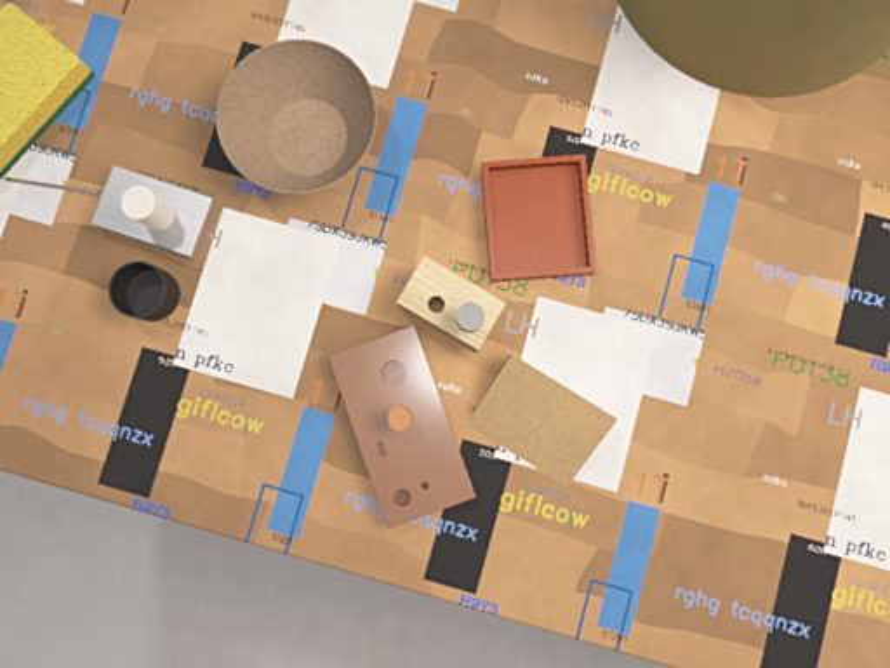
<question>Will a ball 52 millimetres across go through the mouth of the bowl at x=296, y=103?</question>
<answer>yes</answer>
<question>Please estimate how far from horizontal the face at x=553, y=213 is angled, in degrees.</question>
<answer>0 degrees</answer>
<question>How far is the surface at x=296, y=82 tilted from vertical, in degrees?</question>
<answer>36 degrees</answer>
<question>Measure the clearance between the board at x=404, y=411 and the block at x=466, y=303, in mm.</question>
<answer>6 millimetres</answer>
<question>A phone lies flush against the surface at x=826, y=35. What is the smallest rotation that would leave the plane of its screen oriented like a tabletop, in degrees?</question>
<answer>90 degrees</answer>
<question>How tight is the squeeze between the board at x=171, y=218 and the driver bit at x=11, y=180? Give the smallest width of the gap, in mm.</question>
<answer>13 millimetres</answer>
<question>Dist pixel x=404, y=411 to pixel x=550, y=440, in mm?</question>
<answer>109 millimetres</answer>
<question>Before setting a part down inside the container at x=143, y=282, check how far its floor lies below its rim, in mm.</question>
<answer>25 millimetres</answer>
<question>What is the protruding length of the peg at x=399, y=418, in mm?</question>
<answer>21 millimetres</answer>
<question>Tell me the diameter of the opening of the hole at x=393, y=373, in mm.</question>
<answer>19 millimetres</answer>
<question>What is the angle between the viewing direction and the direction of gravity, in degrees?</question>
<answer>5 degrees</answer>
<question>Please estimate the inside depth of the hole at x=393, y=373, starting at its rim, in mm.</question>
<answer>9 millimetres</answer>
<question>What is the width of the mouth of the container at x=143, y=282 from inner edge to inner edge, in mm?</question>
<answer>38 millimetres</answer>
